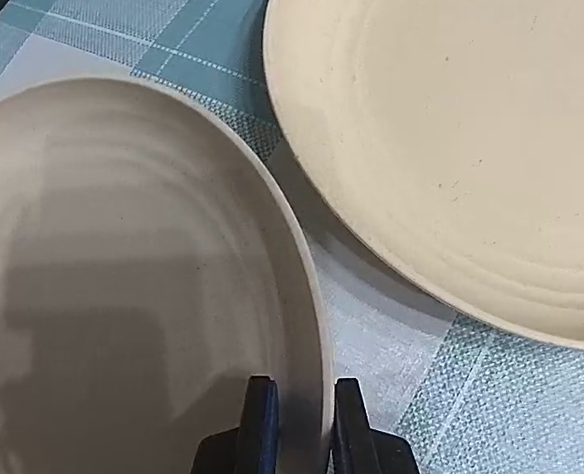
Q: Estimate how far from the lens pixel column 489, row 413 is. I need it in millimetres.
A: 131
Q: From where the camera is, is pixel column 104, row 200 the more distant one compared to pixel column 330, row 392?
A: Yes
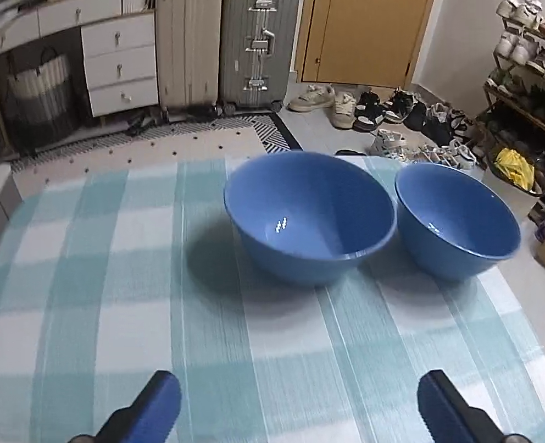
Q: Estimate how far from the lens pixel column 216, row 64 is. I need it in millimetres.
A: 1504
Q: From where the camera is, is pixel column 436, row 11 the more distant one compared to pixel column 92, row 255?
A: Yes
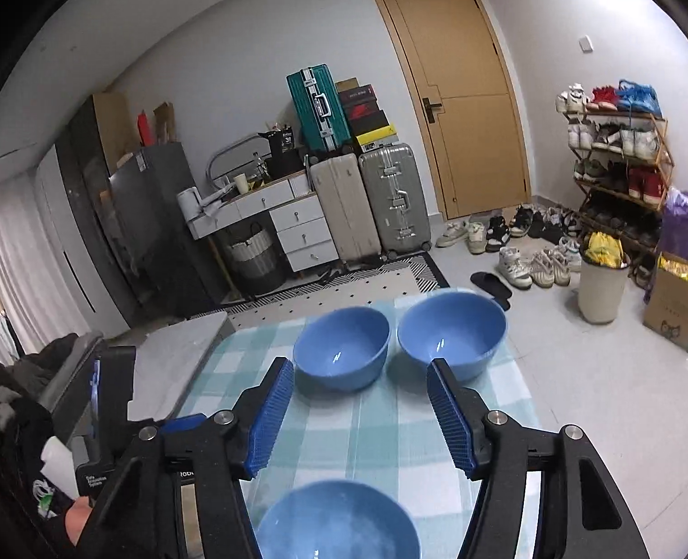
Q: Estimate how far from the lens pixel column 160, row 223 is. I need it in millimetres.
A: 1753
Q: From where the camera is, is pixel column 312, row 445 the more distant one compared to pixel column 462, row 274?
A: No
